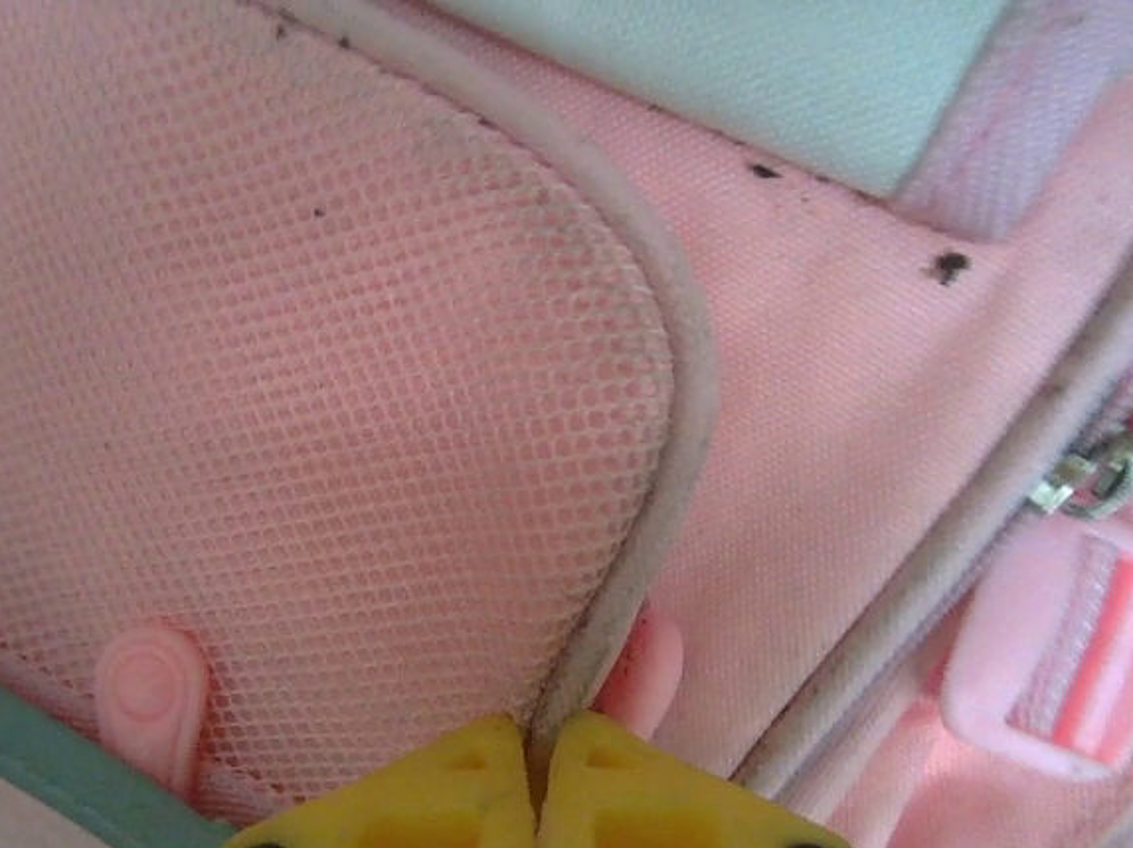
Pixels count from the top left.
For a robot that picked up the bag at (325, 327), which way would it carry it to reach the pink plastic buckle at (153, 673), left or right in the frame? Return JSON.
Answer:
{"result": "left"}
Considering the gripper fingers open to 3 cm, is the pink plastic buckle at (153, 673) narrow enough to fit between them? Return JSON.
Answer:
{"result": true}
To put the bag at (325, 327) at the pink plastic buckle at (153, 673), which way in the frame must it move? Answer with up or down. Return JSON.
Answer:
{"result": "down"}
